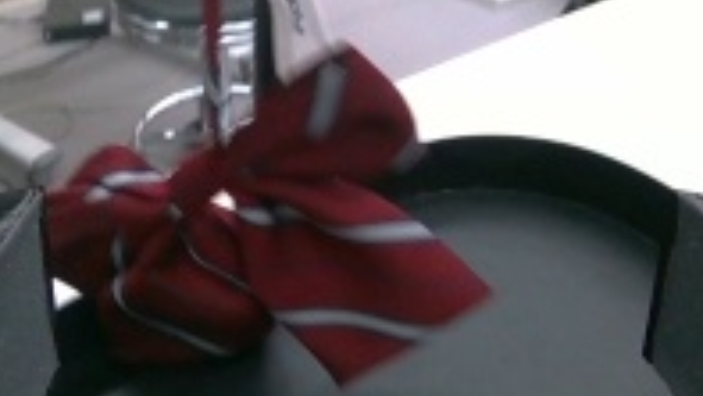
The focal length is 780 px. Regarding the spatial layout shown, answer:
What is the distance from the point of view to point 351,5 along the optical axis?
231.2 centimetres

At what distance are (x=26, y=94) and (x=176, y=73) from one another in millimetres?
371

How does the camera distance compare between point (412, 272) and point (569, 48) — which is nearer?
point (412, 272)

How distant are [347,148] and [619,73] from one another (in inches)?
11.83

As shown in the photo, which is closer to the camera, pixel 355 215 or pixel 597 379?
pixel 355 215

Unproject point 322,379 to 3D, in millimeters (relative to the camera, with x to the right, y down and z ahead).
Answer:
(-11, 66, 282)

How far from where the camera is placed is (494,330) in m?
0.303

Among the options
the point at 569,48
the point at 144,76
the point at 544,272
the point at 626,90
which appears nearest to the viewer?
the point at 544,272

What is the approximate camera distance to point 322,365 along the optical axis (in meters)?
0.260

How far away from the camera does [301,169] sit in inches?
9.84

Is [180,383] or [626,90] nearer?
[180,383]

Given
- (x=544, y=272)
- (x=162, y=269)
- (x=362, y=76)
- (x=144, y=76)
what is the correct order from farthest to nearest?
(x=144, y=76), (x=544, y=272), (x=162, y=269), (x=362, y=76)

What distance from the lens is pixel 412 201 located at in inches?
14.34

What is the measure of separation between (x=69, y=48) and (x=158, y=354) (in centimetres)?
195.6

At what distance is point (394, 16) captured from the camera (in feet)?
7.345

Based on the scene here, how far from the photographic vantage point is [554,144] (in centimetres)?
35.4

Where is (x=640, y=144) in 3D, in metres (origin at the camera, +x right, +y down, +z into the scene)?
(0.148, -0.028, 0.417)

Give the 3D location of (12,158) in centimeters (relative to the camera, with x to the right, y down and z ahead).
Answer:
(-69.2, -8.0, 152.1)

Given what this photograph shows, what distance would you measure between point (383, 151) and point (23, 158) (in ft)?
4.627

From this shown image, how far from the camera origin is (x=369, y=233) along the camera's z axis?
24.7cm

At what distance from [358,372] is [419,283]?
3.7cm

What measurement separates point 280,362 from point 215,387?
0.085 ft

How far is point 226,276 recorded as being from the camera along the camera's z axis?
0.272 m
